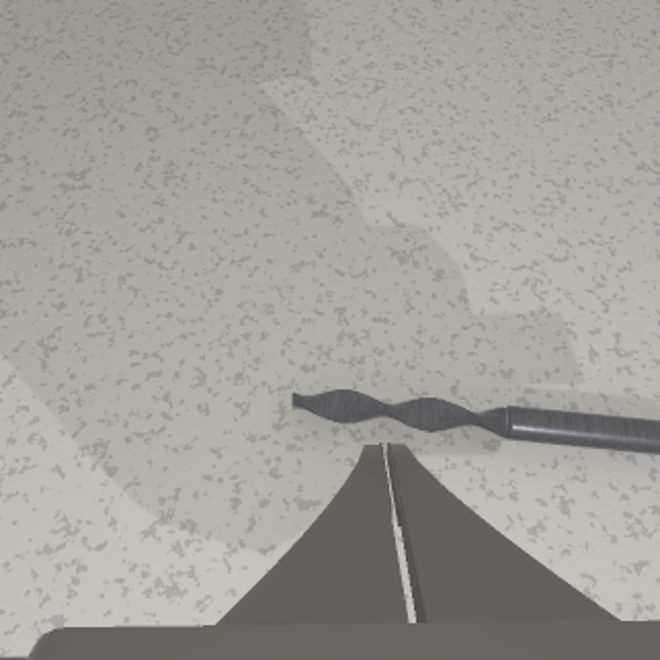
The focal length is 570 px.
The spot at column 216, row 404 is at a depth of 0.151 metres.
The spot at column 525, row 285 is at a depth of 0.171 metres.
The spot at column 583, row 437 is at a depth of 0.138 metres.
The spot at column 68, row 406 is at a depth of 0.151 metres.
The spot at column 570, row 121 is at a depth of 0.212 metres.
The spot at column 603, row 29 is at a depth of 0.245 metres.
